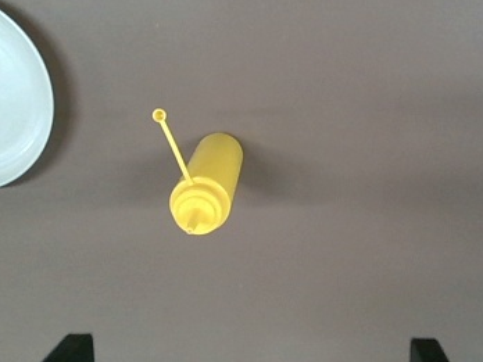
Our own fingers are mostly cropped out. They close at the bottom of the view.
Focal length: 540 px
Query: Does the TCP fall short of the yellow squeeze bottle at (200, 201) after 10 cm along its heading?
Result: yes
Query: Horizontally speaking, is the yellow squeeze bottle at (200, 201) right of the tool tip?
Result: no
